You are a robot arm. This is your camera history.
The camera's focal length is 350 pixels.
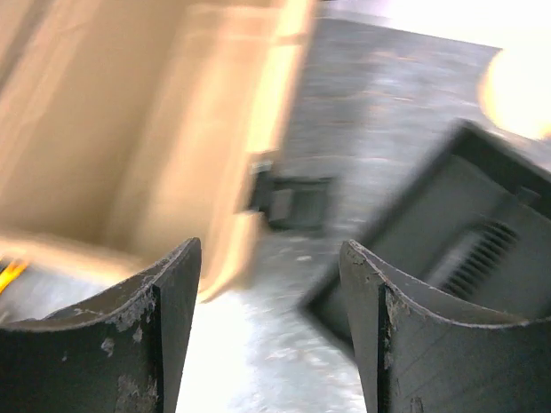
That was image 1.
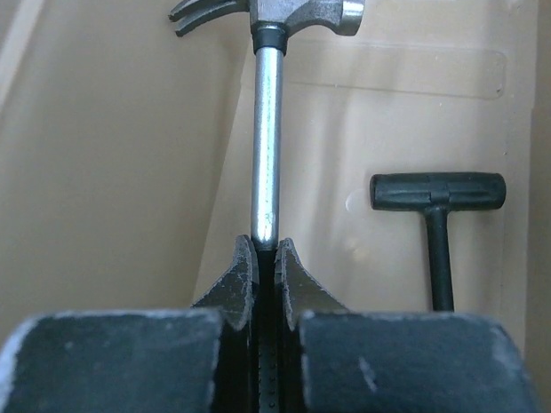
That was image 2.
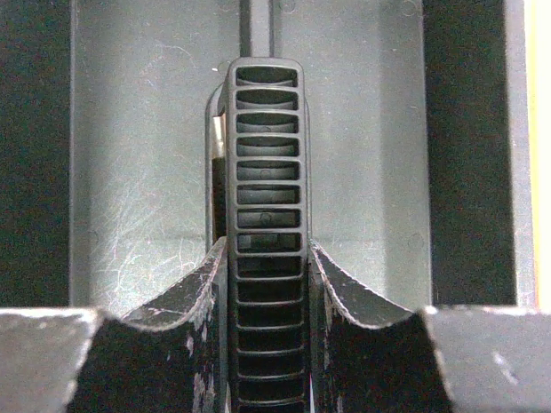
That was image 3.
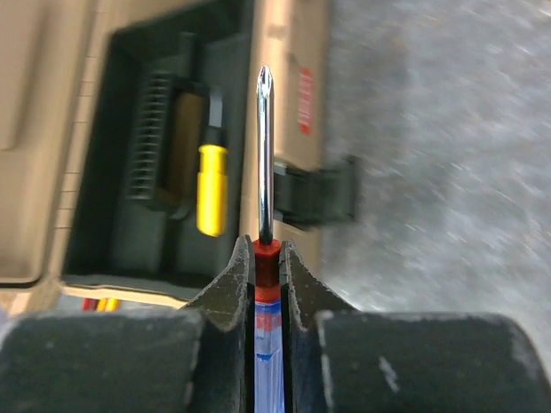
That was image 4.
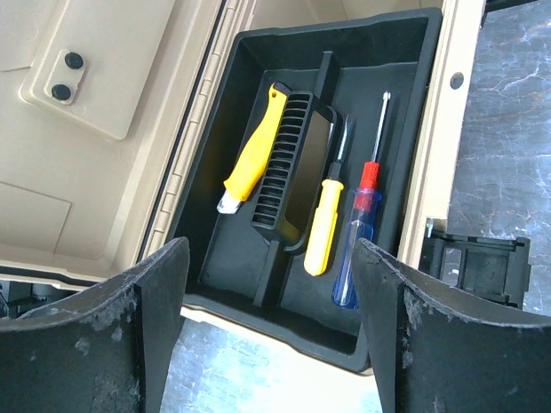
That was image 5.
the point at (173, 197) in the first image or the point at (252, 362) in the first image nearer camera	The point at (252, 362) in the first image.
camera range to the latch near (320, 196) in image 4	28.3 centimetres.
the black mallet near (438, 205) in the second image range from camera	20.4 centimetres.
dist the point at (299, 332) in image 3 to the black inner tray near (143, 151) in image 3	11.1 centimetres.
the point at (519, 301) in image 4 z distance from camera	31.1 centimetres.
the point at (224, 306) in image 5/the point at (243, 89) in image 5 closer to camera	The point at (224, 306) in image 5.
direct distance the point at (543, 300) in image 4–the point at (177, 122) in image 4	36.6 centimetres.
